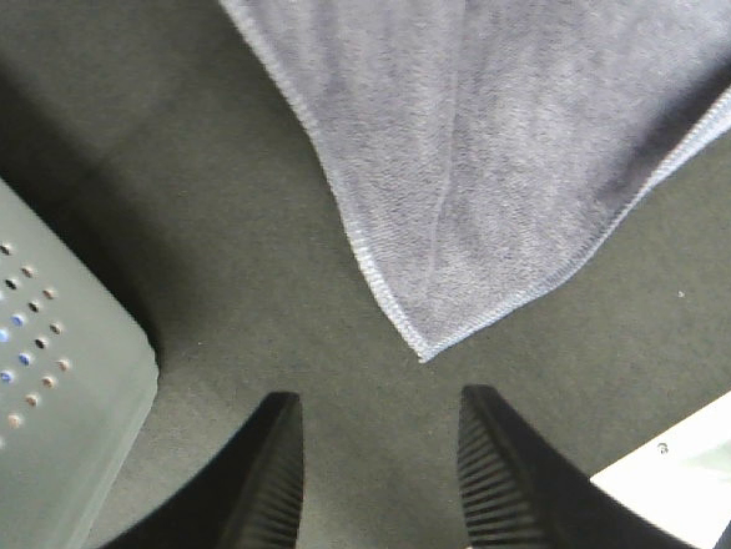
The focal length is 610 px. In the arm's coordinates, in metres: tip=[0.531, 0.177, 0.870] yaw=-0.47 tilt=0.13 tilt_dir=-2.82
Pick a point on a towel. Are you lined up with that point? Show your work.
Towel: pixel (478, 164)
Going straight down, the gripper lands at: (402, 203)
Gap right in the image ≈ 0.029 m
Gap up in the image ≈ 0.017 m
Image right, in the arm's axes = (cos(yaw), sin(yaw)) = (cos(-0.47), sin(-0.47)) = (0.892, -0.453)
Image up, in the arm's axes = (-sin(yaw), cos(yaw)) = (0.453, 0.892)
Move = gap right * image right + gap up * image up = 0.029 * (0.892, -0.453) + 0.017 * (0.453, 0.892) = (0.034, 0.002) m
New position = tip + move = (0.531, 0.177) + (0.034, 0.002) = (0.565, 0.179) m
Length of the move = sqrt(0.034^2 + 0.002^2) = 0.034 m
Lined up (within 0.02 m)? 0.034 >= 0.02, so no
